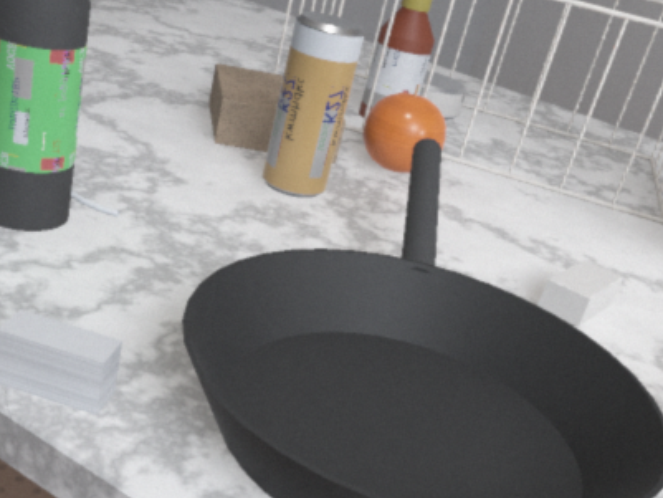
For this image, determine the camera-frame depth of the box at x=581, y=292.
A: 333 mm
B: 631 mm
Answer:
B
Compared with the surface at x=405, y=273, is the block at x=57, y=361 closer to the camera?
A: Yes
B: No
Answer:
A
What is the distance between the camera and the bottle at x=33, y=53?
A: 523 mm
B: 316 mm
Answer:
A
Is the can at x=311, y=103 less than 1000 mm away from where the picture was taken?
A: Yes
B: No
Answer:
A
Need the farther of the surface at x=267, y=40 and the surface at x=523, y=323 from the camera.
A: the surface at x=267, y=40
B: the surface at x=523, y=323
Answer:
A
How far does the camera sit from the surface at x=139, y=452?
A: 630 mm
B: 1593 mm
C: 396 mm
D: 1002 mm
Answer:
C
